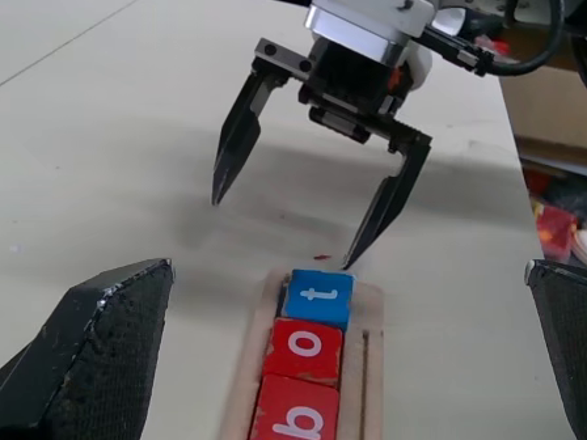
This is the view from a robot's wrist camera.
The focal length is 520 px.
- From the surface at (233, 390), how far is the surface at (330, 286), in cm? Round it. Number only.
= 7
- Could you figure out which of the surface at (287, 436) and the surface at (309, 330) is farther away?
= surface at (309, 330)
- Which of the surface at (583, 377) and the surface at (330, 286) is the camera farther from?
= surface at (330, 286)
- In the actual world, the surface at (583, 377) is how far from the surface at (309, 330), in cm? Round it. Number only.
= 15
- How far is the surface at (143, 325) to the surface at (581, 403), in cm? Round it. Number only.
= 7
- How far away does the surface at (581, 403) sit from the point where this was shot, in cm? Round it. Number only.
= 8
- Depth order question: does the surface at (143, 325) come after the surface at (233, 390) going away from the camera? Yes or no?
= no
